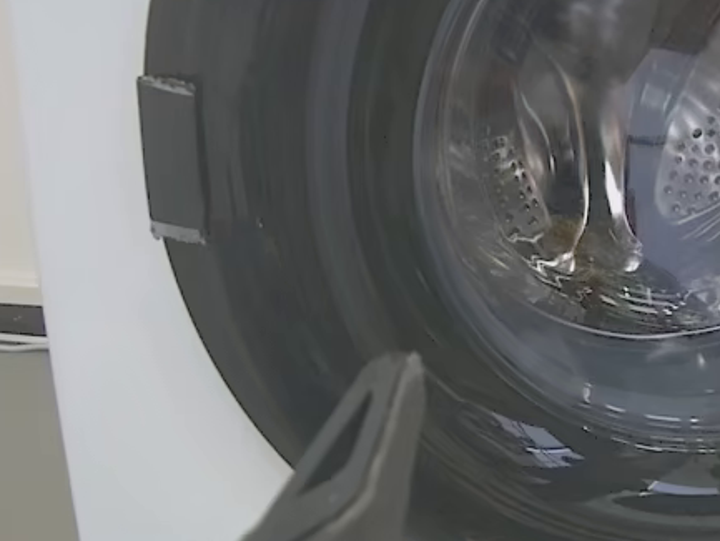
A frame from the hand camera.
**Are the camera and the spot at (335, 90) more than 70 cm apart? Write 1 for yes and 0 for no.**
0

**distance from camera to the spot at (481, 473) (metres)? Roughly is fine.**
0.39

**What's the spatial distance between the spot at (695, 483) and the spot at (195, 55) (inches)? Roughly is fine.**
12

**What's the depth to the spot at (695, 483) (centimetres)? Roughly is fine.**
39

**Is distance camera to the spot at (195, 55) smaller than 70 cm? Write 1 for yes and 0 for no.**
1

